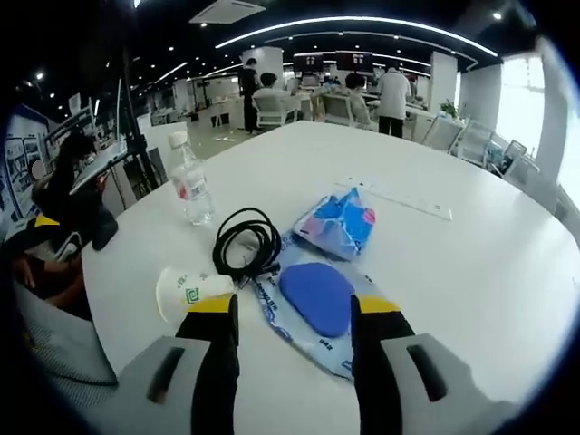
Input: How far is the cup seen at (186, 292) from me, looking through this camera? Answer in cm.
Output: 17.0 centimetres
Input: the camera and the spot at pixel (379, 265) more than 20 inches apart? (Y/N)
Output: N
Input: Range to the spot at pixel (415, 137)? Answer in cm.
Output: 228.5 centimetres
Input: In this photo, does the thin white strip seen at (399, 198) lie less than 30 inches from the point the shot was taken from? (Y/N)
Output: Y
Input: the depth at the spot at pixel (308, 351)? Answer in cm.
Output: 16.3 centimetres
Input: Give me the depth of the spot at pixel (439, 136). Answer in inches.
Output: 39.5 inches
